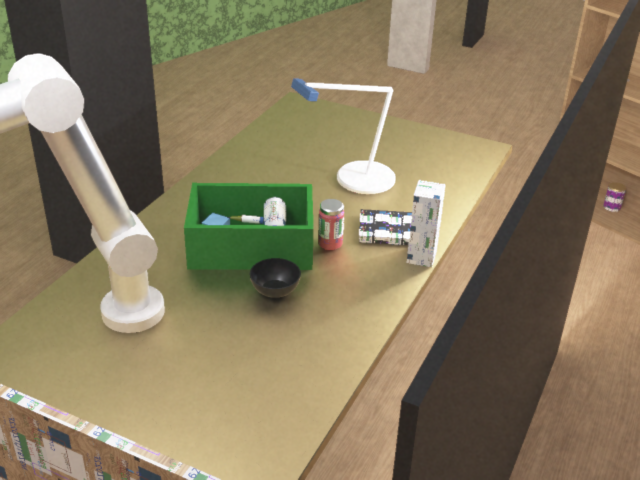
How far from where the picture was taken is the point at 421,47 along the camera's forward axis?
4707mm

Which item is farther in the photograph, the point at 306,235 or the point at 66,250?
the point at 66,250

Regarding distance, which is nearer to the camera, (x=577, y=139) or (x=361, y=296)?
(x=577, y=139)

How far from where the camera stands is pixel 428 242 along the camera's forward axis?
2.00 meters

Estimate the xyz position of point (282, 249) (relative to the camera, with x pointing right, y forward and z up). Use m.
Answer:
(-0.088, 1.985, -0.022)

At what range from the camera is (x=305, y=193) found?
2.12 meters

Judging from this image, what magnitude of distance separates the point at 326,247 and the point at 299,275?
0.594 feet

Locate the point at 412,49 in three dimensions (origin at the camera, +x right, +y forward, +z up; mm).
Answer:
(520, 4738, 1072)

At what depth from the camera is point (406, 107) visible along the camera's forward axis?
4431 millimetres

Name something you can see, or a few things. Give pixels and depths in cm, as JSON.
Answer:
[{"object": "book", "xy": [385, 227], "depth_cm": 214.3}, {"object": "jar", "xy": [330, 224], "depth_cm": 203.9}]

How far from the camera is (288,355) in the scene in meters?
1.78

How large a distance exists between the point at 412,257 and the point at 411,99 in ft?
8.56

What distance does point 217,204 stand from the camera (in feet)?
6.98

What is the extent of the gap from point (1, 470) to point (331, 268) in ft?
2.95

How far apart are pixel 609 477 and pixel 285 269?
1226mm

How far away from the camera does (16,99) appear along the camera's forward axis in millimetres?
1453

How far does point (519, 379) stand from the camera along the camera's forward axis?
185.4 cm

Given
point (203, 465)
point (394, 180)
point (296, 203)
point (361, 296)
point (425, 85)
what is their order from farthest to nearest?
1. point (425, 85)
2. point (394, 180)
3. point (296, 203)
4. point (361, 296)
5. point (203, 465)
